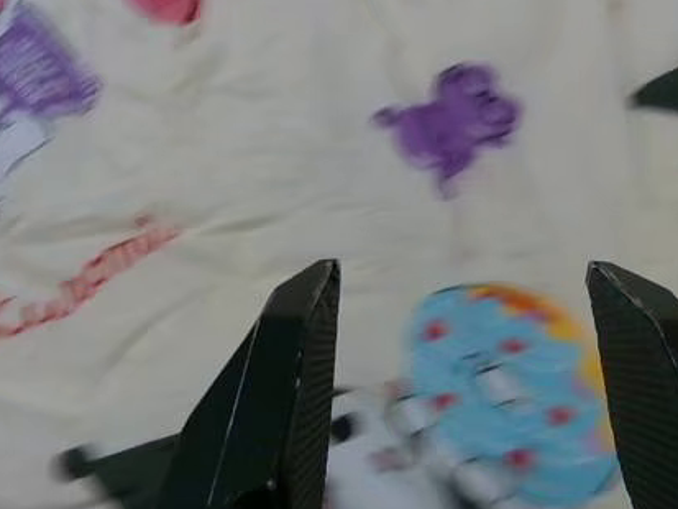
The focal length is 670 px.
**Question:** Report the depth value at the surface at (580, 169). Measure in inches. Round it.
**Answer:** Close to 17 in.

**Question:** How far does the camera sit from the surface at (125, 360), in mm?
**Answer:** Its depth is about 418 mm.

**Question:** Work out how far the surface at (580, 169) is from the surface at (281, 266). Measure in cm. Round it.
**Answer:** Around 21 cm.

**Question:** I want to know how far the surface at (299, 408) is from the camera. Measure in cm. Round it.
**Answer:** I'd estimate 8 cm.

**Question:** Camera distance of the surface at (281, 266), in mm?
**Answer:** Close to 440 mm.

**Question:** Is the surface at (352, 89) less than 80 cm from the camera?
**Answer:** yes

